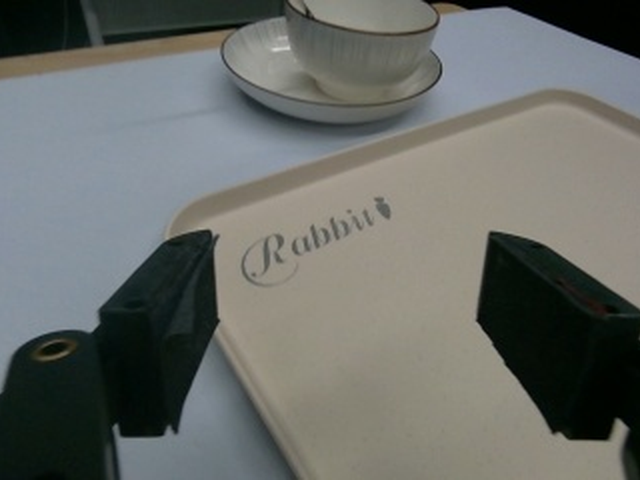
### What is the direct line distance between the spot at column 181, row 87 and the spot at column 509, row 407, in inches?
~13.1 inches

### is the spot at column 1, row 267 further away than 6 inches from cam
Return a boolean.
True

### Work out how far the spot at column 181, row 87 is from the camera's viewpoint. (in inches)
~14.3 inches

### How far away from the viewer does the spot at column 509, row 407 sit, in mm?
~182 millimetres

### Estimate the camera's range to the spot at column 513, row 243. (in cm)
~9.5 centimetres

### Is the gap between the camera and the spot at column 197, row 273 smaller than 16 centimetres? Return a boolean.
True

